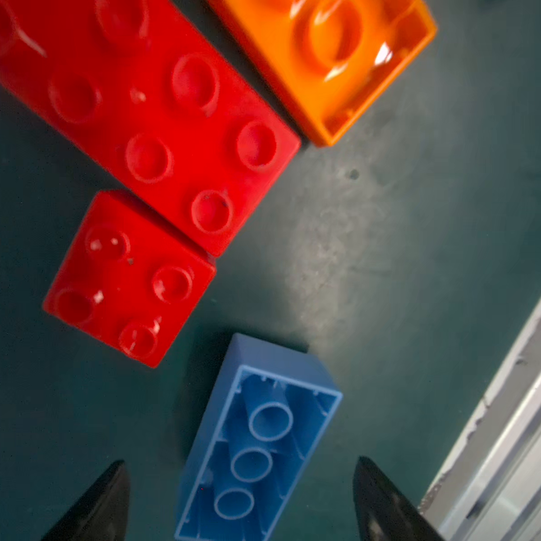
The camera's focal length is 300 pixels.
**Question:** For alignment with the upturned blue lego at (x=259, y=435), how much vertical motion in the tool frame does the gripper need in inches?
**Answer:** up: 0.4

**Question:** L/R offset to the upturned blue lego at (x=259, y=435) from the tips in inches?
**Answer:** right: 0.2

